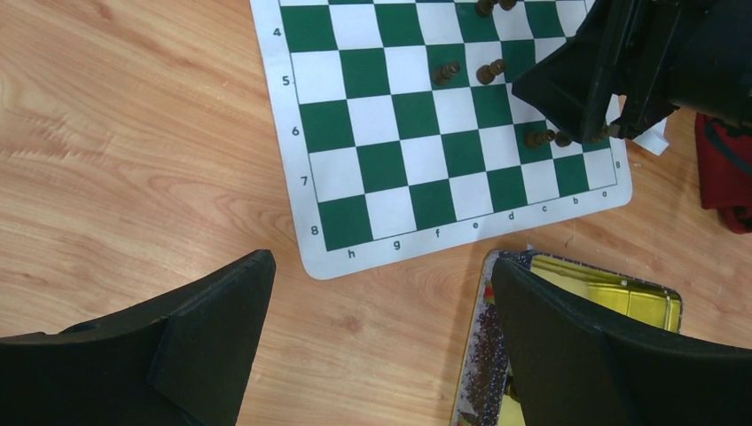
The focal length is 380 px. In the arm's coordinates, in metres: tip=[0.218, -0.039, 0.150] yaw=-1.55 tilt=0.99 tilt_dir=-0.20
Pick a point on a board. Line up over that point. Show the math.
Board: at (416, 177)
Where the gripper would land: (321, 255)
Gap right in the picture: about 0.074 m
Gap up in the picture: about 0.063 m
Picture right, in the arm's axes = (cos(yaw), sin(yaw)) = (cos(-1.55), sin(-1.55)) = (0.021, -1.000)
Picture up, in the arm's axes = (-sin(yaw), cos(yaw)) = (1.000, 0.021)
Move = gap right * picture right + gap up * picture up = 0.074 * (0.021, -1.000) + 0.063 * (1.000, 0.021) = (0.065, -0.073) m
New position = tip + move = (0.218, -0.039) + (0.065, -0.073) = (0.283, -0.112) m
Distance to move = sqrt(0.065^2 + (-0.073)^2) = 0.098 m
Lined up to begin with (within 0.02 m)? 0.098 >= 0.02, so no
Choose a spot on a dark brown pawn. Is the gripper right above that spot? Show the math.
Dark brown pawn: at (447, 70)
Where the gripper would land: (321, 255)
Gap right in the picture: about 0.088 m
Gap up in the picture: about 0.143 m
Picture right, in the arm's axes = (cos(yaw), sin(yaw)) = (cos(-1.55), sin(-1.55)) = (0.021, -1.000)
Picture up, in the arm's axes = (-sin(yaw), cos(yaw)) = (1.000, 0.021)
Move = gap right * picture right + gap up * picture up = 0.088 * (0.021, -1.000) + 0.143 * (1.000, 0.021) = (0.145, -0.085) m
New position = tip + move = (0.218, -0.039) + (0.145, -0.085) = (0.363, -0.124) m
Distance to move = sqrt(0.145^2 + (-0.085)^2) = 0.168 m
Lined up (within 0.02 m)? 0.168 >= 0.02, so no
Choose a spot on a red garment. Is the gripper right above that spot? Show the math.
Red garment: at (724, 181)
Where the gripper would land: (321, 255)
Gap right in the picture: about 0.418 m
Gap up in the picture: about 0.080 m
Picture right, in the arm's axes = (cos(yaw), sin(yaw)) = (cos(-1.55), sin(-1.55)) = (0.021, -1.000)
Picture up, in the arm's axes = (-sin(yaw), cos(yaw)) = (1.000, 0.021)
Move = gap right * picture right + gap up * picture up = 0.418 * (0.021, -1.000) + 0.080 * (1.000, 0.021) = (0.089, -0.416) m
New position = tip + move = (0.218, -0.039) + (0.089, -0.416) = (0.307, -0.455) m
Distance to move = sqrt(0.089^2 + (-0.416)^2) = 0.425 m
Lined up (within 0.02 m)? 0.425 >= 0.02, so no
